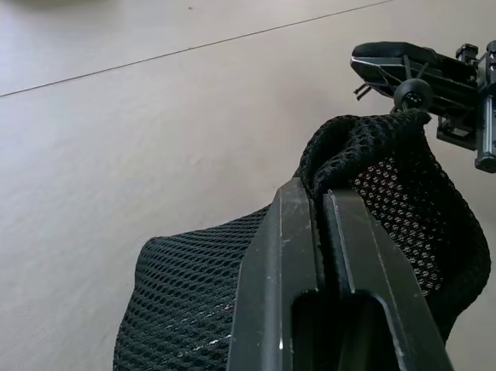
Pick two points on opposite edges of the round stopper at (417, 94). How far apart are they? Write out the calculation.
Real size ≈ 2.0 cm
Endpoints: (394, 93), (432, 96)
Size in the image = √((432 - 394)² + (96 - 93)²) = 38 px
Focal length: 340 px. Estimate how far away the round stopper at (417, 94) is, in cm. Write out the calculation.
Depth = focal length · real size / size in the image = 340 · 2.0 / 38 = 17.9 cm
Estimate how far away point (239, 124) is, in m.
0.231
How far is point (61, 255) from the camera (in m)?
0.162
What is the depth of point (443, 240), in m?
0.115
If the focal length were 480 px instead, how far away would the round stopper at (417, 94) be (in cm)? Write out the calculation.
Depth = focal length · real size / size in the image = 480 · 2.0 / 38 = 25.3 cm
